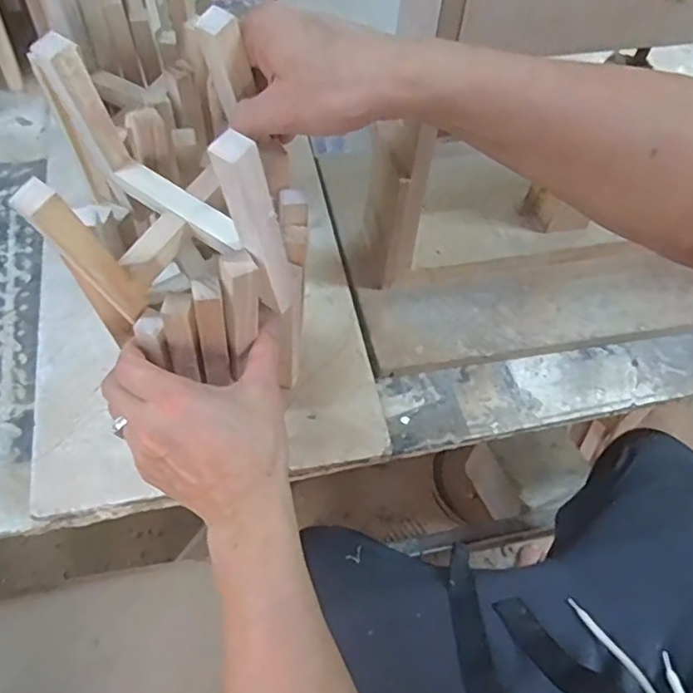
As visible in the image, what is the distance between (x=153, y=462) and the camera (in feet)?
1.300

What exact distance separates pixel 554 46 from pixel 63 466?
496 mm

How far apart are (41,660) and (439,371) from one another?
1.614ft

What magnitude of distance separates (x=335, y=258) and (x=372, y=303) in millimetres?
72

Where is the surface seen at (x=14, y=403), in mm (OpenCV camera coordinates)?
(-295, 51, 551)

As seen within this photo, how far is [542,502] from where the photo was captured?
3.411 feet

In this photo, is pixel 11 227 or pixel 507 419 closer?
pixel 507 419

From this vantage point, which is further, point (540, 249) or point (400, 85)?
point (540, 249)

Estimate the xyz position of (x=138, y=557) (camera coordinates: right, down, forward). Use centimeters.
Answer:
(-36.8, 37.4, 109.5)

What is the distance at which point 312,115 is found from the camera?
35.5cm

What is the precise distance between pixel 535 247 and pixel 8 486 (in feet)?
1.781

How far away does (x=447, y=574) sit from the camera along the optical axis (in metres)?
0.603

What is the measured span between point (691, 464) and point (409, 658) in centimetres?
40.6

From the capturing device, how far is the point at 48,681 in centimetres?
61.8

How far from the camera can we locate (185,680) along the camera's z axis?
62.9 cm

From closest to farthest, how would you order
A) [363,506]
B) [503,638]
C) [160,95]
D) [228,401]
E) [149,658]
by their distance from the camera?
[228,401] → [160,95] → [503,638] → [149,658] → [363,506]

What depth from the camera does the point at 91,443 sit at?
52.3 centimetres

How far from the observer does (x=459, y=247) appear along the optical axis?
0.639m

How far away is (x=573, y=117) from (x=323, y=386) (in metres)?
0.322

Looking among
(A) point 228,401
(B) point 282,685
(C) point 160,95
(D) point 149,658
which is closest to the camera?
(B) point 282,685

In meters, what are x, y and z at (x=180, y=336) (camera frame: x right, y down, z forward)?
(-0.113, -0.007, 0.421)

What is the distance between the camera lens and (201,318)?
15.78 inches
